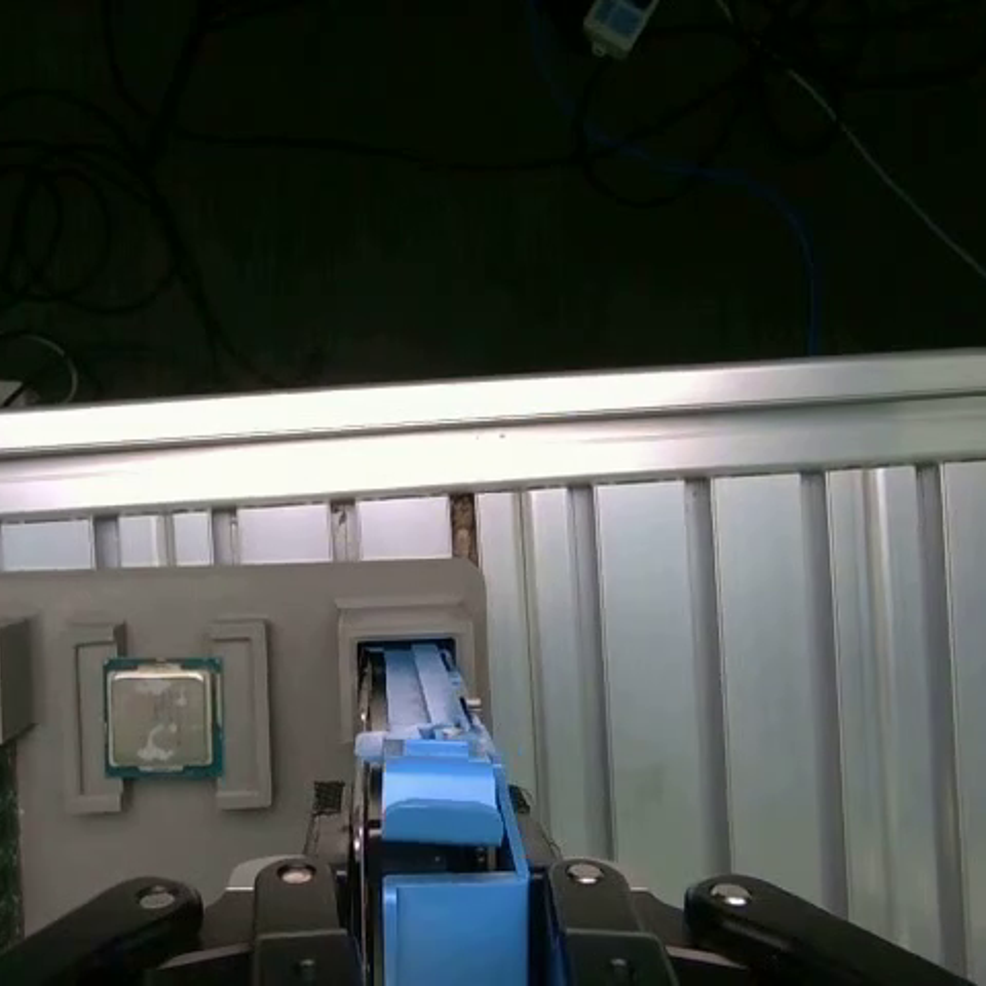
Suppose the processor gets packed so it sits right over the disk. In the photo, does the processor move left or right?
Right
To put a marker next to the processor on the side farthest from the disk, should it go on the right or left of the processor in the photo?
Left
